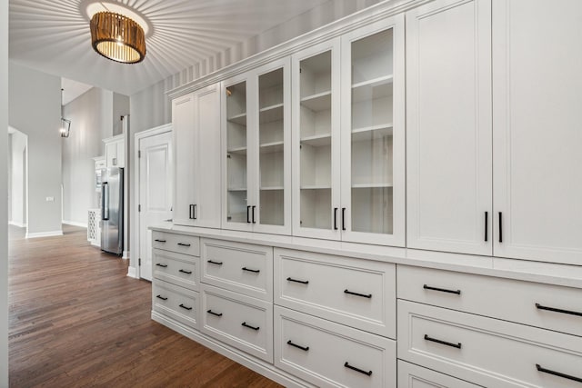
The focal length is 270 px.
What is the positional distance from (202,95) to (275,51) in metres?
0.88

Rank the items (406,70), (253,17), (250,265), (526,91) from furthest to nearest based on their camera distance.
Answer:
(253,17) → (250,265) → (406,70) → (526,91)

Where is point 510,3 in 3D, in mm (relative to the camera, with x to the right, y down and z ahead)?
(1025, -891, 1278)

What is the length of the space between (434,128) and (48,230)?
9.87 m

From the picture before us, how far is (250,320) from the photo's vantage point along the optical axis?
2025 mm

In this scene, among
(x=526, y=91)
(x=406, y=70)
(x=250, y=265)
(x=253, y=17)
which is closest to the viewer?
(x=526, y=91)

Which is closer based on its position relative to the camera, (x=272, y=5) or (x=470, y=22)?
(x=470, y=22)

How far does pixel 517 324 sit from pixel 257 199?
1.70 metres

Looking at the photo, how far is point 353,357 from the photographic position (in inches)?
61.7

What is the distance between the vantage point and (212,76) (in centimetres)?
246

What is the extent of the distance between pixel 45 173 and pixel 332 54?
9.23 metres

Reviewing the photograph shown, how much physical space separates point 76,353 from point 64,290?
1860mm

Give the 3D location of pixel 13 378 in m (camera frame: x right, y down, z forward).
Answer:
(-1.91, 1.27, 1.88)

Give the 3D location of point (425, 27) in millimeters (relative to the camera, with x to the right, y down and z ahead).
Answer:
(732, -908, 1494)

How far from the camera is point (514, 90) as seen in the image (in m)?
1.27

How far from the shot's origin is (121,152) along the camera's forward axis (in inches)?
234

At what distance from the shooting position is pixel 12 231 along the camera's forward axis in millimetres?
8656

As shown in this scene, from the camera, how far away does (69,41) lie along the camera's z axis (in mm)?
2803

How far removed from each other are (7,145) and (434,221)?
177cm

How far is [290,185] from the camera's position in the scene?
2012 millimetres

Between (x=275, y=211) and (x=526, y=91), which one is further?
(x=275, y=211)

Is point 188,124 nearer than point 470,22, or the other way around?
point 470,22

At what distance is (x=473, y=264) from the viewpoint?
1249mm
